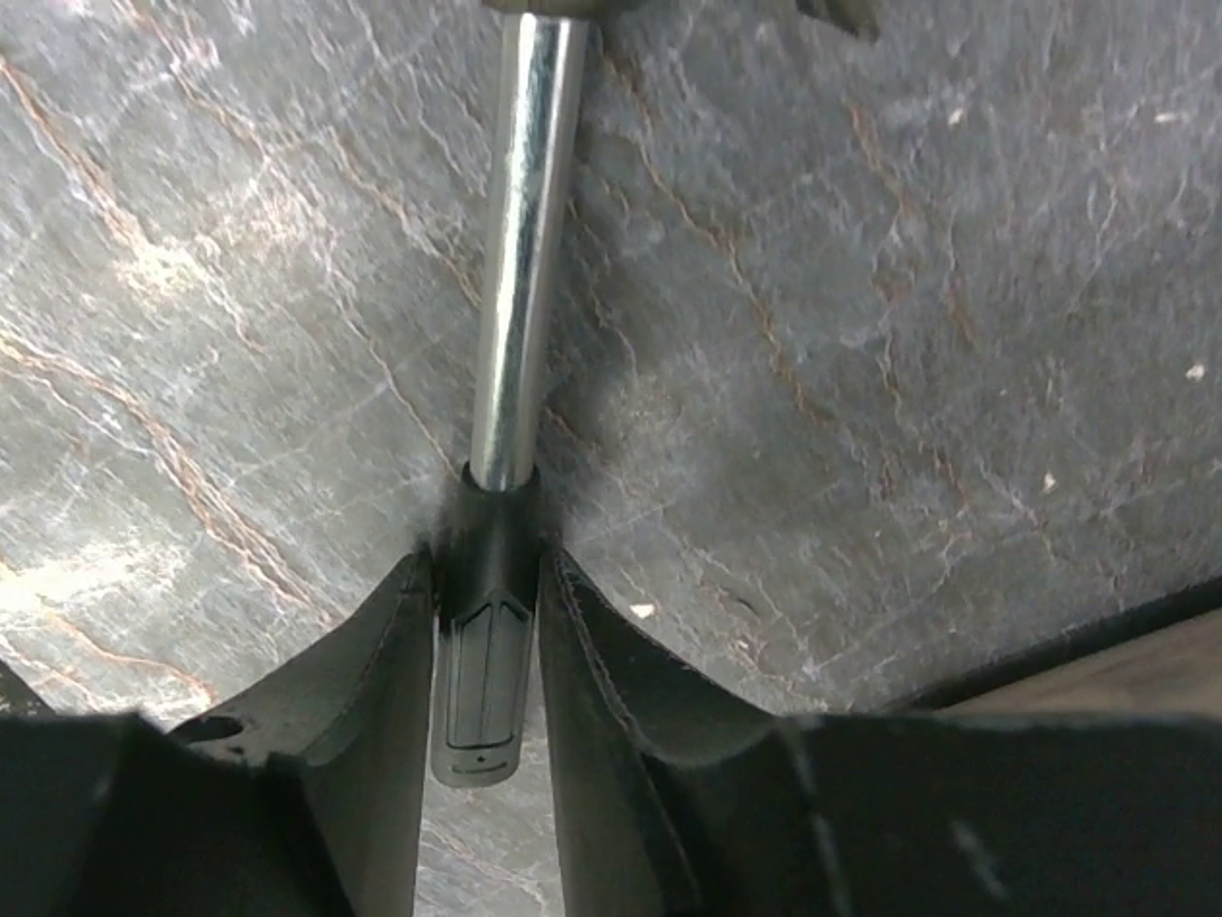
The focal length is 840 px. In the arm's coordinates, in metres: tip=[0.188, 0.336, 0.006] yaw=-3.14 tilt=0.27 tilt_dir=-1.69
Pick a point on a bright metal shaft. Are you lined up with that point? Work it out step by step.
Bright metal shaft: pixel (523, 291)
Spot straight below the gripper: (486, 563)
Gap right in the image ≈ 0.005 m
Gap up in the image ≈ 0.055 m
Image right, in the arm's axes = (cos(yaw), sin(yaw)) = (cos(-3.14), sin(-3.14)) = (-1.000, -0.002)
Image up, in the arm's axes = (-sin(yaw), cos(yaw)) = (0.002, -1.000)
Move = gap right * image right + gap up * image up = 0.005 * (-1.000, -0.002) + 0.055 * (0.002, -1.000) = (-0.005, -0.055) m
New position = tip + move = (0.188, 0.336) + (-0.005, -0.055) = (0.183, 0.281) m
Length of the move = sqrt((-0.005)^2 + (-0.055)^2) = 0.055 m
Lined up (within 0.02 m)? 0.055 >= 0.02, so no
